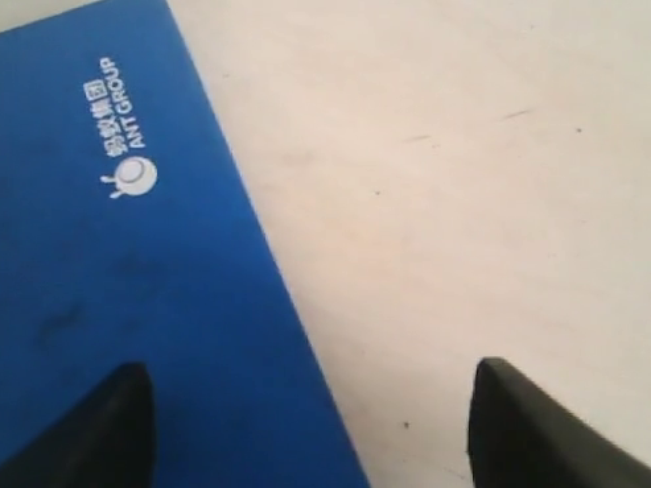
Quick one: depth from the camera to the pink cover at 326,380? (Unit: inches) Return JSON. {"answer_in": null}
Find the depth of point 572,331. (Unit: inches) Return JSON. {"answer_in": 6.3}
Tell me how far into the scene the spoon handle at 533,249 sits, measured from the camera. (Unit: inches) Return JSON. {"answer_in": null}
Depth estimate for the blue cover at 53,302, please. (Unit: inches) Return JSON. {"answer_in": 5.0}
